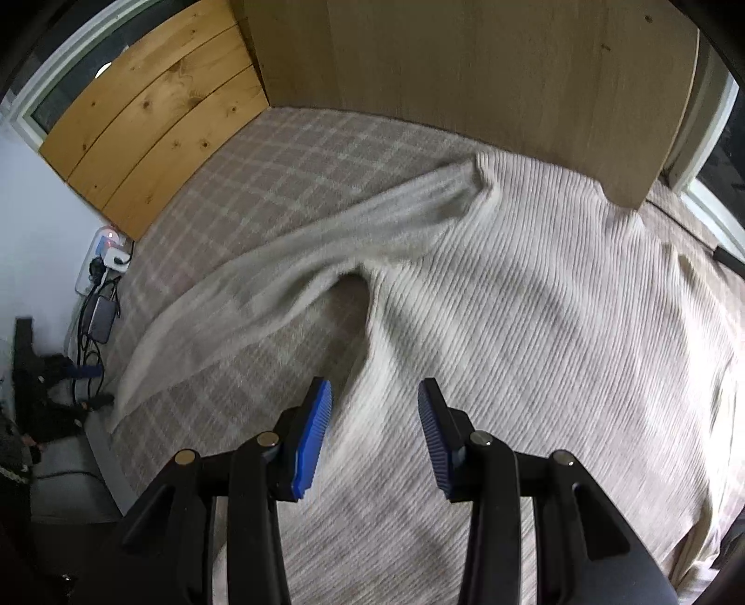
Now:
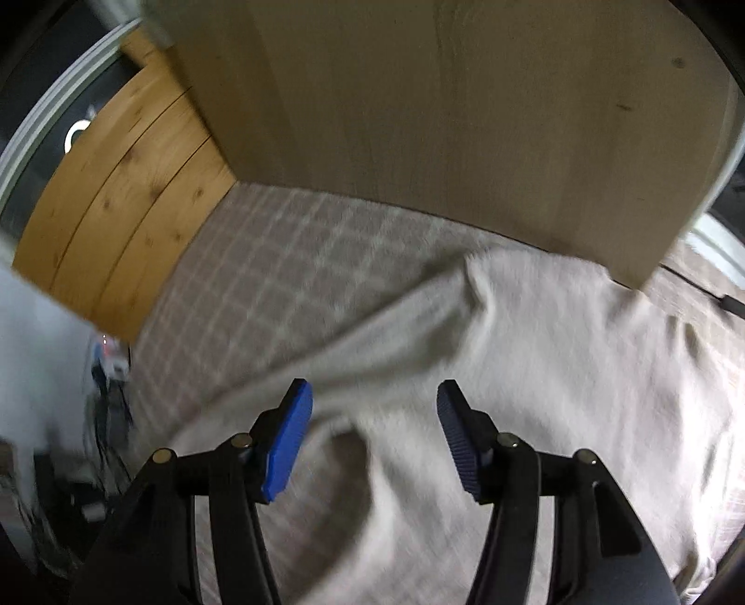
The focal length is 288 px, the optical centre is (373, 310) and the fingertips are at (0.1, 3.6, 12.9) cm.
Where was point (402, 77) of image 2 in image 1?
[434, 18]
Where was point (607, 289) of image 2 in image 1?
[604, 205]
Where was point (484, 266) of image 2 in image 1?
[492, 161]
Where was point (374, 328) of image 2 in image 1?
[388, 198]
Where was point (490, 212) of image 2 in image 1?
[498, 131]
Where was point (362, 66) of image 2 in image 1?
[402, 8]
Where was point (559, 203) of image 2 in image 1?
[558, 122]
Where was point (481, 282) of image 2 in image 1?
[489, 172]
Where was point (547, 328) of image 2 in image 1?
[548, 217]
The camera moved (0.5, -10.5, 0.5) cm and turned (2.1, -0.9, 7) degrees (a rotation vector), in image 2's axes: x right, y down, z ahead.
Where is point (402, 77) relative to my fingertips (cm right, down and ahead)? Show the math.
Same point in image 1: (434, 18)
Lens distortion: too large to triangulate
Estimated depth ≈ 16.3 cm
Right of the camera ≈ 2.2 cm
Down from the camera ≈ -17.7 cm
Offset = (right, down, depth) - fingertips = (2.2, -17.7, 16.3) - (0.1, 3.6, 12.9) = (2.1, -21.3, 3.4) cm
Between the fingers? no
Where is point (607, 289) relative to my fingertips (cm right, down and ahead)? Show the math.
Same point in image 1: (604, 205)
Lens distortion: too large to triangulate
Estimated depth ≈ 18.6 cm
Right of the camera ≈ 20.2 cm
Down from the camera ≈ -1.8 cm
Offset = (right, down, depth) - fingertips = (20.2, -1.8, 18.6) - (0.1, 3.6, 12.9) = (20.1, -5.4, 5.7) cm
Between the fingers? no
